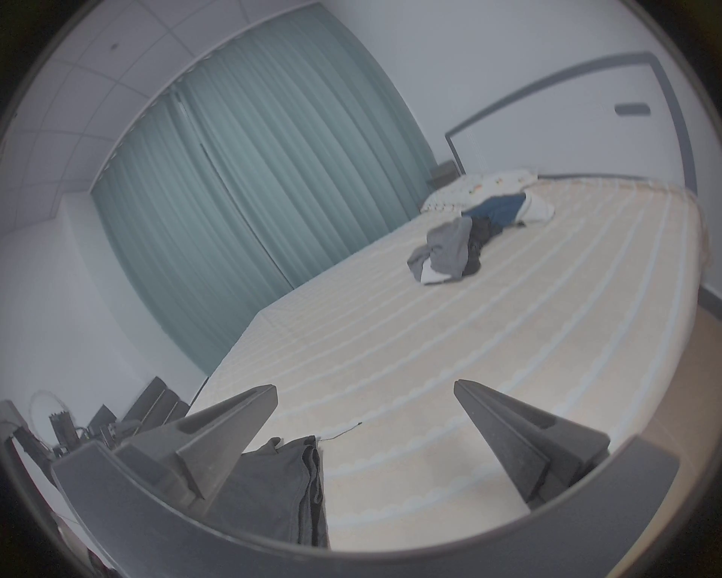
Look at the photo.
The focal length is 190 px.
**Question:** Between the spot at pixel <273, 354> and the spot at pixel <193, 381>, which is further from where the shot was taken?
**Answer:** Looks like the spot at pixel <193, 381>.

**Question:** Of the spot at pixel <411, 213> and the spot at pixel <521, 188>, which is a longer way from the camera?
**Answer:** The spot at pixel <411, 213> sits farther back.

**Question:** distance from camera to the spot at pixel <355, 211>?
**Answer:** 5.1 feet, roughly.

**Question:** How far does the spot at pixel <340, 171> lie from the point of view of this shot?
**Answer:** 4.7 feet or so.

